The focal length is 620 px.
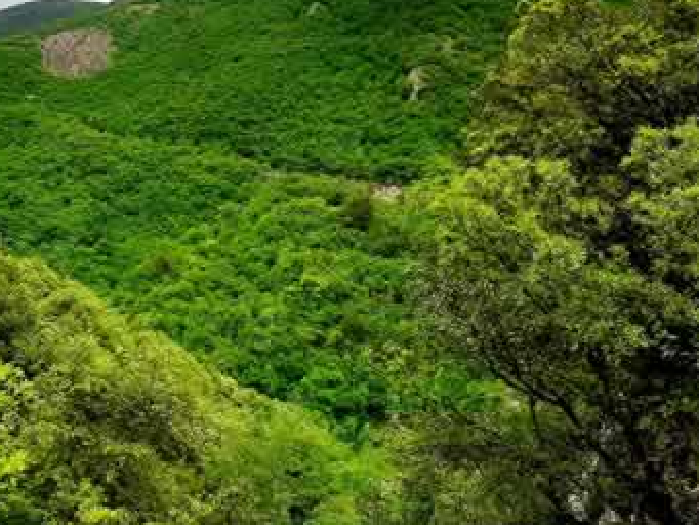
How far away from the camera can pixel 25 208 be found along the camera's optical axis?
1311 inches

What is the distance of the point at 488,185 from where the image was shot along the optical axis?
9.07 metres

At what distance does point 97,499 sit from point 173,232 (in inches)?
947

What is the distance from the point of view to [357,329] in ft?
80.6

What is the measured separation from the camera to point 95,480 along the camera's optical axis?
404 inches

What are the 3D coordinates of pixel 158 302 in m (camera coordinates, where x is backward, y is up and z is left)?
(-26.67, -1.74, 8.59)

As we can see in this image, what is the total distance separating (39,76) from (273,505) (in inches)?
1867

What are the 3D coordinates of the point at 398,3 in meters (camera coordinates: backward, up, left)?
(-46.74, 19.79, -3.48)

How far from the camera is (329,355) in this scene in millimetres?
23966

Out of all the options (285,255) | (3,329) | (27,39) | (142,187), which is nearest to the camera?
(3,329)

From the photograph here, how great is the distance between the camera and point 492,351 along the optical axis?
8.47 metres

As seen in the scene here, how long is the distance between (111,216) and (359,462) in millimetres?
22717

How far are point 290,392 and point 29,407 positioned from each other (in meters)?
13.1

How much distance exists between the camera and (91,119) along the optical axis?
140ft

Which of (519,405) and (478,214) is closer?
(478,214)

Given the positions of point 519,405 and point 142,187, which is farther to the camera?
point 142,187

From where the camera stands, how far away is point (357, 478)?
16338 millimetres

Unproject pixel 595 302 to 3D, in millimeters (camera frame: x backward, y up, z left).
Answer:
(-7609, -432, -2762)

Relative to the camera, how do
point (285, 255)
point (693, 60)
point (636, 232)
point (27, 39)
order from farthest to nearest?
point (27, 39)
point (285, 255)
point (693, 60)
point (636, 232)

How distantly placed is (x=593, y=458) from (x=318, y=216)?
882 inches

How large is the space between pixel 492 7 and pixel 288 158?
19583 millimetres

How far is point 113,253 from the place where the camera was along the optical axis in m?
31.0

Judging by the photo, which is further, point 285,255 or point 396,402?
point 285,255
